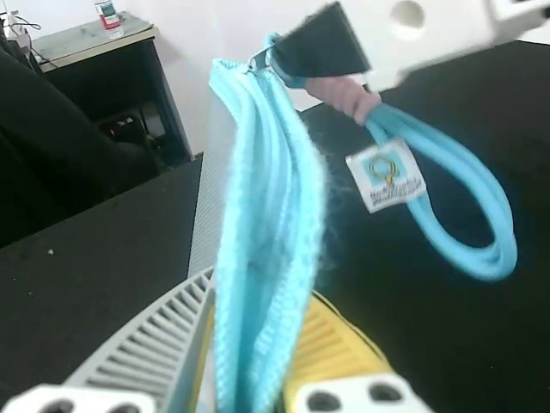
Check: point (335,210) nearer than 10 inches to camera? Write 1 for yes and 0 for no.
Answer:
0
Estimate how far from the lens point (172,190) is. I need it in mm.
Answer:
The depth is 378 millimetres.
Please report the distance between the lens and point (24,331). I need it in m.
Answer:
Approximately 0.292 metres.
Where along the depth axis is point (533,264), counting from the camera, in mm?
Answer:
Point (533,264) sits about 256 millimetres away.
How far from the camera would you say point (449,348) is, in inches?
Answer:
9.0 inches.
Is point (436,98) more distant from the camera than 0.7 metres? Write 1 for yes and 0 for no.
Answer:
0
